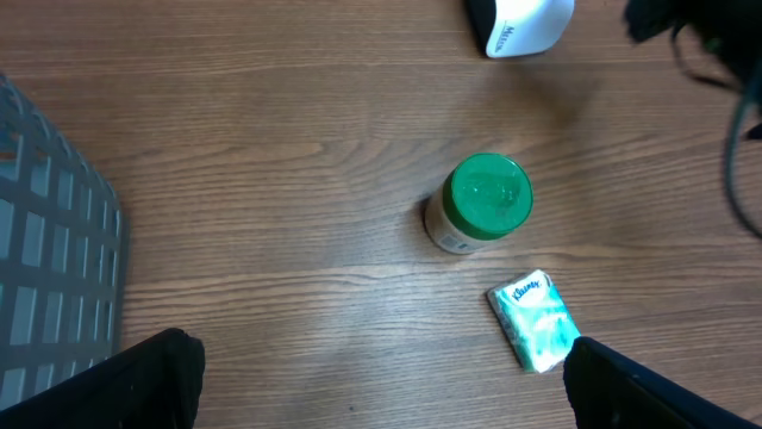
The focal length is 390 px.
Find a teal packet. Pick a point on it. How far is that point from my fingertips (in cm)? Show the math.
Where the fingertips would meet: at (378, 352), depth ≈ 9.5 cm
Teal packet: at (528, 303), depth ≈ 32.8 cm
Forward = object depth − fingertip depth = 32.8 − 9.5 = 23.3 cm
Right of the fingertips ≈ 12.5 cm
Down from the fingertips ≈ 4.0 cm
Total distance = √(forward² + right² + down²) = √(23.3² + 12.5² + 4.0²) = 26.7 cm
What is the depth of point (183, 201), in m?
0.343
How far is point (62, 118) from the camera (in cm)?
35.0
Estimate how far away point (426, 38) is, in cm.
42.8
